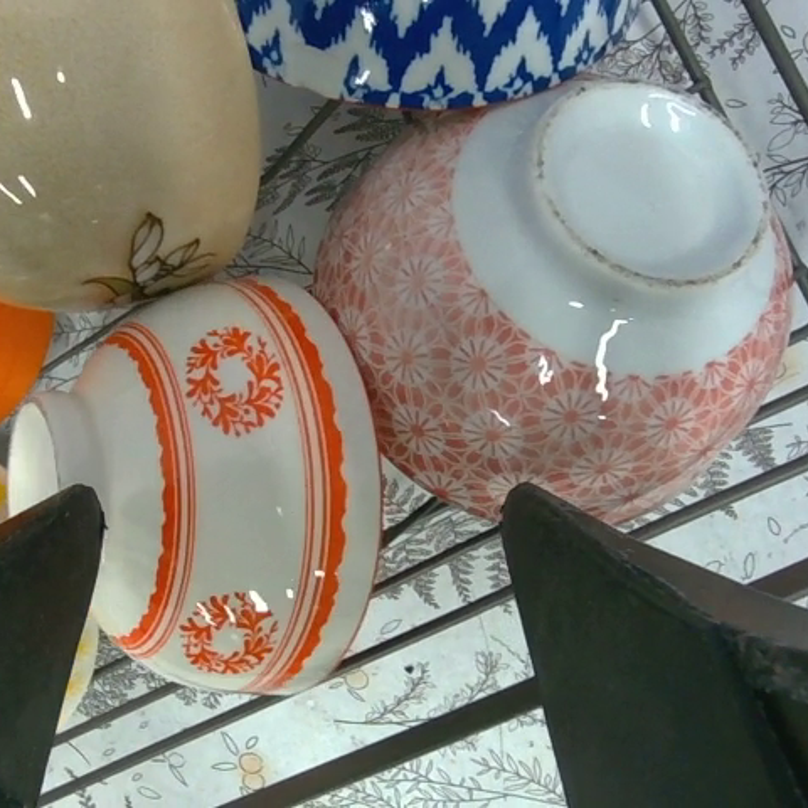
Q: In a per-half count of items, which half's total, right or left, does the pink patterned bowl located at column 552, row 285 add to?
A: right
Q: If this image were projected onto a see-through screen, is the pink patterned bowl located at column 552, row 285 on the right or left for viewers on the projector's side?
A: right
